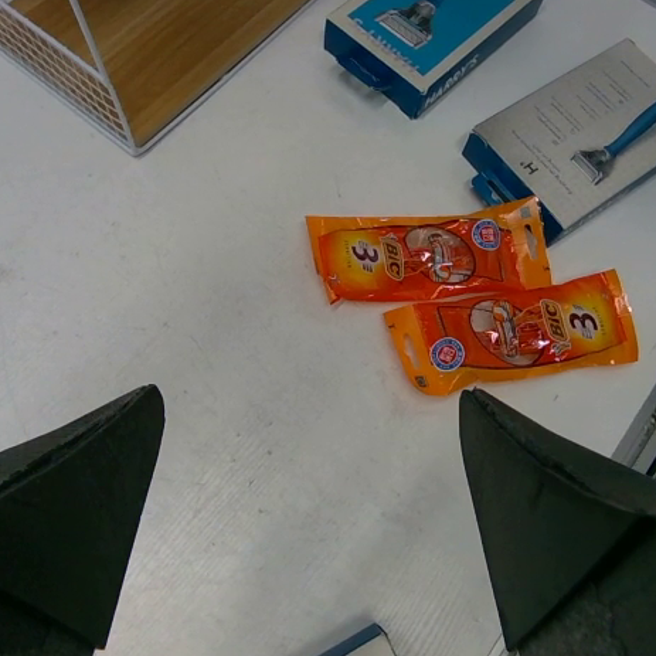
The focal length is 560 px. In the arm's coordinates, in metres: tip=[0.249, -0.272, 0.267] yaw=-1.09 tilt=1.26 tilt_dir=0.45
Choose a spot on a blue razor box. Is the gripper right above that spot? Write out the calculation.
Blue razor box: pixel (408, 40)
Spot straight below the gripper: (299, 489)
Gap right in the image ≈ 0.082 m
Gap up in the image ≈ 0.372 m
Image right, in the arm's axes = (cos(yaw), sin(yaw)) = (cos(-1.09), sin(-1.09)) = (0.462, -0.887)
Image up, in the arm's axes = (-sin(yaw), cos(yaw)) = (0.887, 0.462)
Move = gap right * image right + gap up * image up = 0.082 * (0.462, -0.887) + 0.372 * (0.887, 0.462) = (0.368, 0.099) m
Goal = tip + move = (0.249, -0.272) + (0.368, 0.099) = (0.617, -0.173) m
Length of the move = sqrt(0.368^2 + 0.099^2) = 0.381 m
Lined up (within 0.02 m)? 0.381 >= 0.02, so no
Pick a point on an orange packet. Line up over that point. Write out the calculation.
Orange packet: pixel (530, 333)
Spot straight below the gripper: (299, 489)
Gap right in the image ≈ 0.167 m
Gap up in the image ≈ 0.111 m
Image right, in the arm's axes = (cos(yaw), sin(yaw)) = (cos(-1.09), sin(-1.09)) = (0.462, -0.887)
Image up, in the arm's axes = (-sin(yaw), cos(yaw)) = (0.887, 0.462)
Move = gap right * image right + gap up * image up = 0.167 * (0.462, -0.887) + 0.111 * (0.887, 0.462) = (0.176, -0.097) m
Goal = tip + move = (0.249, -0.272) + (0.176, -0.097) = (0.425, -0.369) m
Length of the move = sqrt(0.176^2 + (-0.097)^2) = 0.201 m
Lined up already (within 0.02 m)? 0.201 >= 0.02, so no
